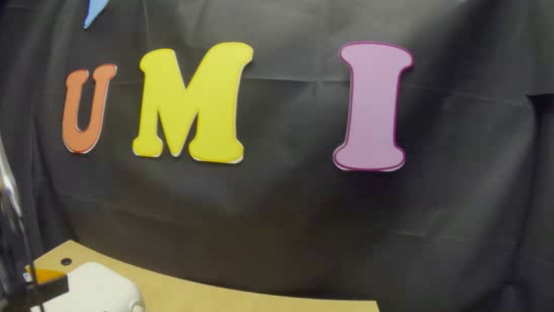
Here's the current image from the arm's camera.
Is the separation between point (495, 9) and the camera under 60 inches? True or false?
True

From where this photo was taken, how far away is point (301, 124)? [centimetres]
Depth: 73.6 centimetres.

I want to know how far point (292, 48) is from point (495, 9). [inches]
The distance is about 21.5 inches.

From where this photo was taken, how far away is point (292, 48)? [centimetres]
I'd estimate 73.7 centimetres.

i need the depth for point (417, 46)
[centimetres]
It's 67.9 centimetres away.

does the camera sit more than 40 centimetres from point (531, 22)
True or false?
True

